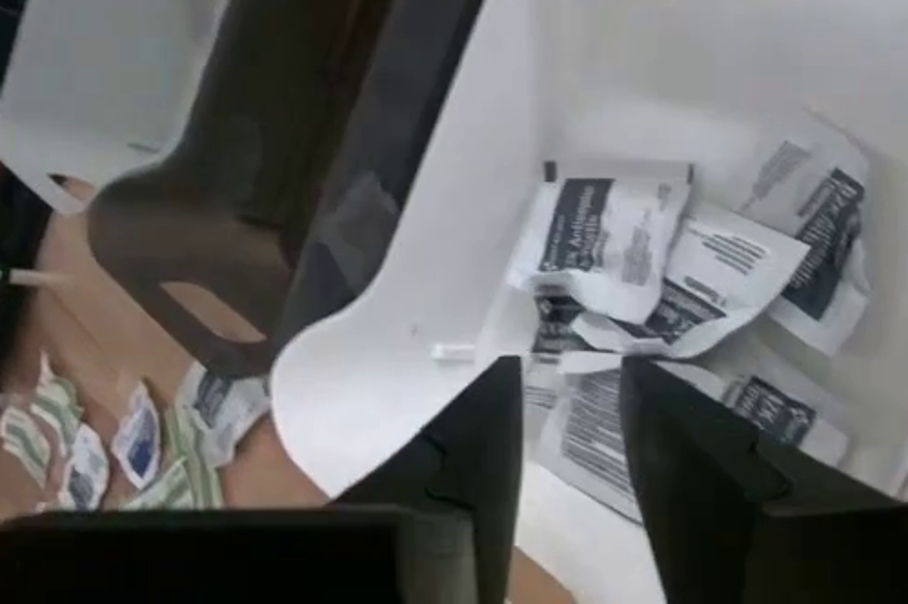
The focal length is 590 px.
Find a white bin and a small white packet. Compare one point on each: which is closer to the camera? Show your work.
White bin: at (646, 51), depth ~ 19.3 cm
Small white packet: at (137, 437), depth ~ 34.2 cm
Depths: 19.3 < 34.2
Closer: white bin
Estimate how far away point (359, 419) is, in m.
0.164
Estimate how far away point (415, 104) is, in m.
0.162
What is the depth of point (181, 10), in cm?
34.6
